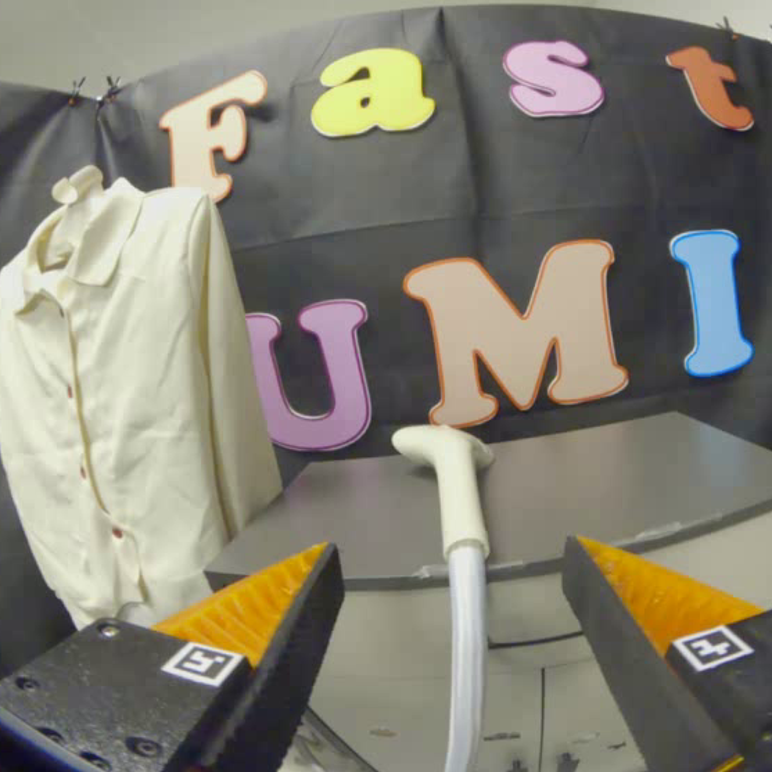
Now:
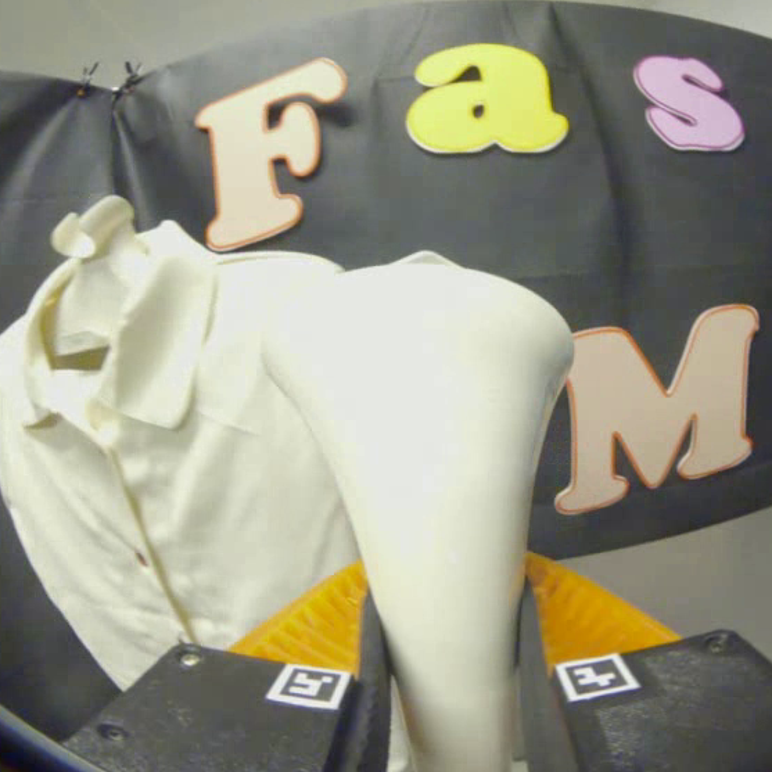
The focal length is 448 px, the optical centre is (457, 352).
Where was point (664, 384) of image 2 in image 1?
[519, 309]
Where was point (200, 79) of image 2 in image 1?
[164, 90]
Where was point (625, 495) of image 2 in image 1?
[496, 414]
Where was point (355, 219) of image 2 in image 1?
[270, 189]
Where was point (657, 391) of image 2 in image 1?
[513, 315]
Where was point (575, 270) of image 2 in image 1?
[435, 217]
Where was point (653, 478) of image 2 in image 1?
[523, 400]
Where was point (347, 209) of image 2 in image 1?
[264, 182]
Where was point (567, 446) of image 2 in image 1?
[433, 364]
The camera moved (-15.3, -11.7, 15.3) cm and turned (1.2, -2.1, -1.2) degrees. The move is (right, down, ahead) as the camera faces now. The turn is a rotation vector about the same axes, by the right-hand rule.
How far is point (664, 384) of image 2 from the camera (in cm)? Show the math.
Match in image 1: (519, 309)
Lens distortion: too large to triangulate
Depth ≈ 55.6 cm
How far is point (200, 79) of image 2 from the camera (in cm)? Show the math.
Match in image 1: (164, 90)
Lens distortion: too large to triangulate
Depth ≈ 53.6 cm
